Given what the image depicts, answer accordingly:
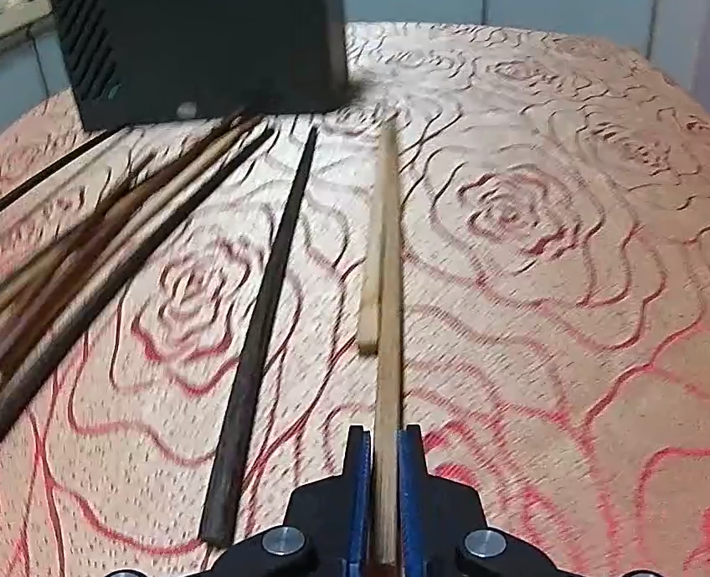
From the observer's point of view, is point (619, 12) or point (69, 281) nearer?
point (69, 281)

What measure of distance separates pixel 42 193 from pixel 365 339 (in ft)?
0.813

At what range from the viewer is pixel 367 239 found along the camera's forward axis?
8.38 inches

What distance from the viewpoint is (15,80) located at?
75.0 centimetres

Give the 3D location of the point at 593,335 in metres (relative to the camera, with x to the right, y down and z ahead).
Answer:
(0.082, 0.015, 0.163)

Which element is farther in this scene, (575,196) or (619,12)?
(619,12)

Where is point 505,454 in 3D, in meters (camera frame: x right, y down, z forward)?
(0.041, 0.045, 0.132)

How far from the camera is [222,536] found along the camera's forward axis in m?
0.115

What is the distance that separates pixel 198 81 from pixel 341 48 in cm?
10.1

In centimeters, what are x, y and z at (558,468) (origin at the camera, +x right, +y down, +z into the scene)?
(5.5, 4.9, 12.7)

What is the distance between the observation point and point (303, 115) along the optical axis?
328 mm

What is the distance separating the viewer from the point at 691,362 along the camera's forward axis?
0.150 metres

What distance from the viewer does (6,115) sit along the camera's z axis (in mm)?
747

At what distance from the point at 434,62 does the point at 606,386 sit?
1.155 feet

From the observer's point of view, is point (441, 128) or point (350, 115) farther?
point (350, 115)

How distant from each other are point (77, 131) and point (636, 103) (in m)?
0.448

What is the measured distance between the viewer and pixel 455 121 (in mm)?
308

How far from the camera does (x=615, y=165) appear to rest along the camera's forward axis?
26.0 centimetres

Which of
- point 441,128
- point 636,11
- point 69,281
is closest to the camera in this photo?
point 69,281

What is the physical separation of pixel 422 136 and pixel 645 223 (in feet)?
0.450

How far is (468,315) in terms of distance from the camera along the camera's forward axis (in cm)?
17.6

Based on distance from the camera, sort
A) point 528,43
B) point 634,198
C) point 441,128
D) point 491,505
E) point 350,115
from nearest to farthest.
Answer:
point 491,505 < point 634,198 < point 441,128 < point 350,115 < point 528,43

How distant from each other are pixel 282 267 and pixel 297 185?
0.220 ft
